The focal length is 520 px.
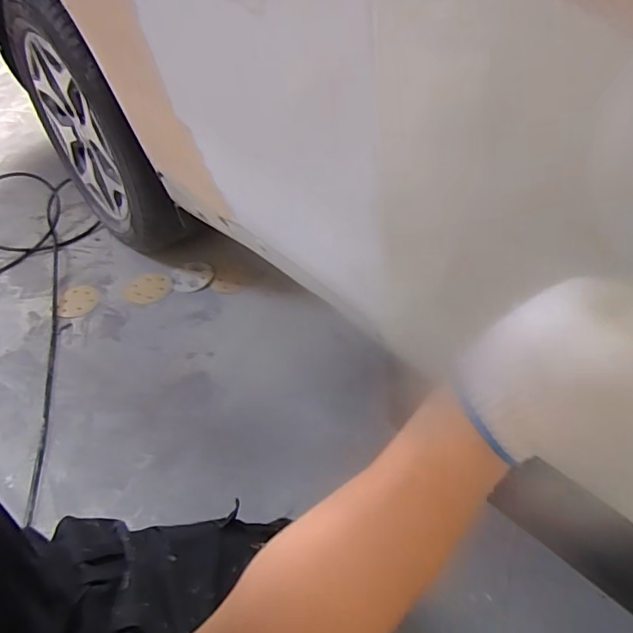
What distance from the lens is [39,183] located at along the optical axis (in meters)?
1.89

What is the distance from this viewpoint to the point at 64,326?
137.0 cm

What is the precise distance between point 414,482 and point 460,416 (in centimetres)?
4.7

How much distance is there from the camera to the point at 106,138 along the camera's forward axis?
4.009 feet

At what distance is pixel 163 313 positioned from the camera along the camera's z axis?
4.415 feet

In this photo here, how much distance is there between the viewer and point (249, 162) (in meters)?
0.71

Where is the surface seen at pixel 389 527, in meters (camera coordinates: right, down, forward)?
(0.042, 0.123, 0.300)

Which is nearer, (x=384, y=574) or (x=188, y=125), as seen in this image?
(x=384, y=574)

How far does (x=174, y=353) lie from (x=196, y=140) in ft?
1.98

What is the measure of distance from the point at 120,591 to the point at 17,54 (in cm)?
155.6

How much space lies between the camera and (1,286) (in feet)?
5.04

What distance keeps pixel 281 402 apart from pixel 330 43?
0.81 meters

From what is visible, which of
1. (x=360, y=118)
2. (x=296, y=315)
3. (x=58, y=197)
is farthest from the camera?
(x=58, y=197)

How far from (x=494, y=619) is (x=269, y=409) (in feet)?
1.91

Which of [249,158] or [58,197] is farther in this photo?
[58,197]

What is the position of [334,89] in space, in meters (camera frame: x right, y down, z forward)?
(0.019, -0.231, 0.525)

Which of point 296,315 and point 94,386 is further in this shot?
point 296,315

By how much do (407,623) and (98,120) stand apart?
1188 mm

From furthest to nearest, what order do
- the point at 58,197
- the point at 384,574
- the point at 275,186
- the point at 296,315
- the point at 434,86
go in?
the point at 58,197
the point at 296,315
the point at 275,186
the point at 434,86
the point at 384,574

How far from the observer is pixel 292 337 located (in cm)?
126.7

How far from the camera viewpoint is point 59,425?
112.4 centimetres

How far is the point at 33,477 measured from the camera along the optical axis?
1.05m

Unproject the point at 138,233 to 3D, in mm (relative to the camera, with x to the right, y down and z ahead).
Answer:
(-472, -219, 1366)
